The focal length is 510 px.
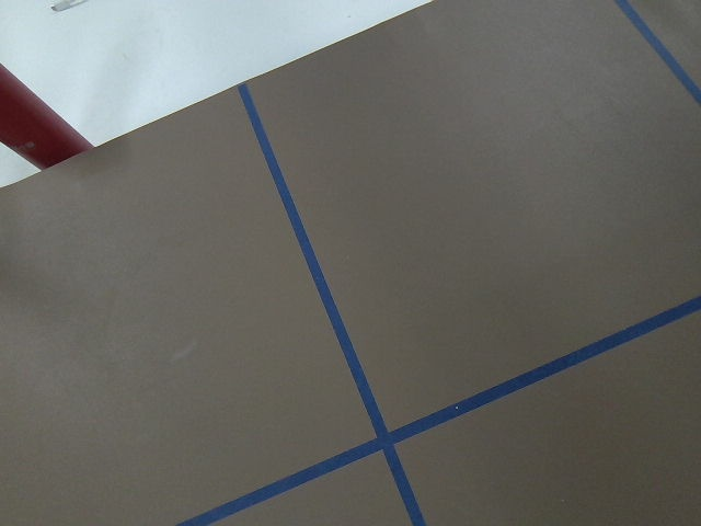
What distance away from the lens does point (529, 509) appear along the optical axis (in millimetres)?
399

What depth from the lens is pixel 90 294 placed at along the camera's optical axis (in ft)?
1.653

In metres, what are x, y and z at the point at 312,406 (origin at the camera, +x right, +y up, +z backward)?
(-0.033, -0.123, -0.444)

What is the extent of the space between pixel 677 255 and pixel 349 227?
292 millimetres

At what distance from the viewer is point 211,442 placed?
1.463 feet

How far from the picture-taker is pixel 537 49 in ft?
1.721

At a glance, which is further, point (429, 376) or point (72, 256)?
point (72, 256)

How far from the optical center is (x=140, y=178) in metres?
0.537

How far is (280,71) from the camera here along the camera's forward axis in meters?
0.554

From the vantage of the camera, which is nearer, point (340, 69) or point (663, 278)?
point (663, 278)

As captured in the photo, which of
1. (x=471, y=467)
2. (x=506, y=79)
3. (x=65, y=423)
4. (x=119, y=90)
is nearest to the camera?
(x=471, y=467)

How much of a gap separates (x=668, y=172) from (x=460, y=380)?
10.76 inches

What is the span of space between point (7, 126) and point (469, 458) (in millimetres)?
547

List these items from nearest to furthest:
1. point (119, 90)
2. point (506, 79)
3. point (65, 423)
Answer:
1. point (65, 423)
2. point (506, 79)
3. point (119, 90)

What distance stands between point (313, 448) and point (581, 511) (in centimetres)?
21.7

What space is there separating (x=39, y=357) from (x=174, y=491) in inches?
7.48

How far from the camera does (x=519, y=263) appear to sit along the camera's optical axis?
1.506 ft

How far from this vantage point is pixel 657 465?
0.395 meters

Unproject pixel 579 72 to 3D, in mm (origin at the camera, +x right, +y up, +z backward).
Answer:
(231, 193, -510)

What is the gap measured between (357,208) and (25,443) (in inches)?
14.88

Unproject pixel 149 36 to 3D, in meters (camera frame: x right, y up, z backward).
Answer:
(-0.273, 0.311, -0.690)

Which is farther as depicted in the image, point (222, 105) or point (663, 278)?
point (222, 105)

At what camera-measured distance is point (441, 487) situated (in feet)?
1.350
